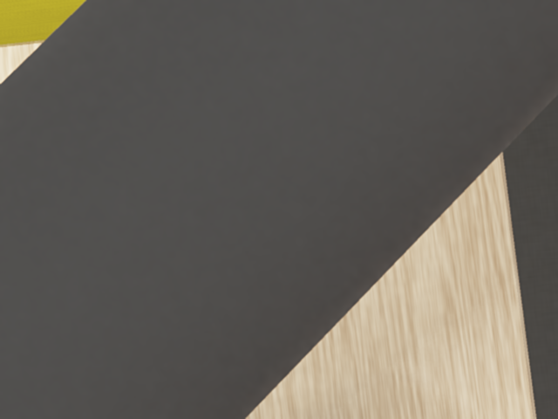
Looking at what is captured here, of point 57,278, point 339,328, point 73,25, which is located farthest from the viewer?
point 339,328

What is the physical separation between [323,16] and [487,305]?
2.384ft

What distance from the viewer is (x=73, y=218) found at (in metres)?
0.274

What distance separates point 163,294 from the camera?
27.5cm

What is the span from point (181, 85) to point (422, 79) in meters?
0.041

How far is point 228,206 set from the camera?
27.7cm

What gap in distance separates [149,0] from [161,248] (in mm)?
44

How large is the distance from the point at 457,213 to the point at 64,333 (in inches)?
29.15

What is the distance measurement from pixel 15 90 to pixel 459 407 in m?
0.724

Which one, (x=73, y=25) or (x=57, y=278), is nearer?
(x=57, y=278)

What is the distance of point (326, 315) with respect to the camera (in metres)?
0.300

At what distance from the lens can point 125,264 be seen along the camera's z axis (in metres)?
0.273

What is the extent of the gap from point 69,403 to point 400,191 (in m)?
0.067

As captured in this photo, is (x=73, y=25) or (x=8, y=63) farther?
(x=8, y=63)

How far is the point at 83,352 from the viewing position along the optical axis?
272mm

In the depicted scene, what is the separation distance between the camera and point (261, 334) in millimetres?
287

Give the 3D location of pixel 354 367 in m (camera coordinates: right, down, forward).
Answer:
(0.044, 0.092, 0.989)

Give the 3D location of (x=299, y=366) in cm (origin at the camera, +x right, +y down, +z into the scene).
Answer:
(1.2, 9.1, 98.9)

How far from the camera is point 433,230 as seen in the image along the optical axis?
0.997 m

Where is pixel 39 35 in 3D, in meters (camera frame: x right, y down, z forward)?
(-0.247, -0.180, 1.749)

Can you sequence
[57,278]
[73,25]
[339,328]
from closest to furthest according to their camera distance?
1. [57,278]
2. [73,25]
3. [339,328]

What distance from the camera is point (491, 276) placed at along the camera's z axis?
0.994 metres
